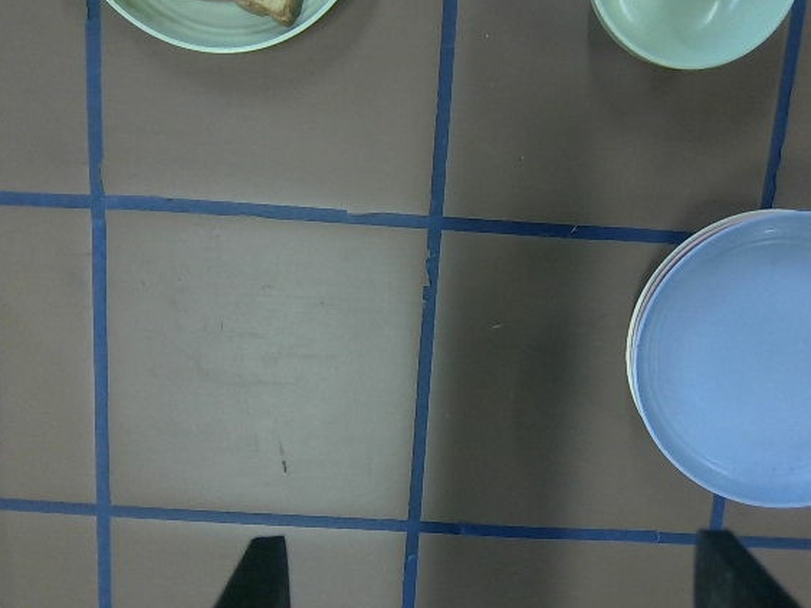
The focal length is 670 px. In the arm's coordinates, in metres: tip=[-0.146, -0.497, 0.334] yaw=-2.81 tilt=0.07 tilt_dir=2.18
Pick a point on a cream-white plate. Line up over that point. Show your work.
Cream-white plate: pixel (193, 25)
Where the gripper would land: (442, 304)
Offset right in the image ≈ -0.169 m
Offset up in the image ≈ 0.197 m
Image right, in the arm's axes = (cos(yaw), sin(yaw)) = (cos(-2.81), sin(-2.81)) = (-0.946, -0.326)
Image up, in the arm's axes = (-sin(yaw), cos(yaw)) = (0.326, -0.946)
Move = offset right × image right + offset up × image up = -0.169 × (-0.946, -0.326) + 0.197 × (0.326, -0.946) = (0.224, -0.131) m
New position = tip + move = (-0.146, -0.497) + (0.224, -0.131) = (0.078, -0.628) m
Length of the move = √(0.224² + (-0.131)²) = 0.259 m
Lined up before moving (within 0.02 m)? 0.259 ≥ 0.02, so no
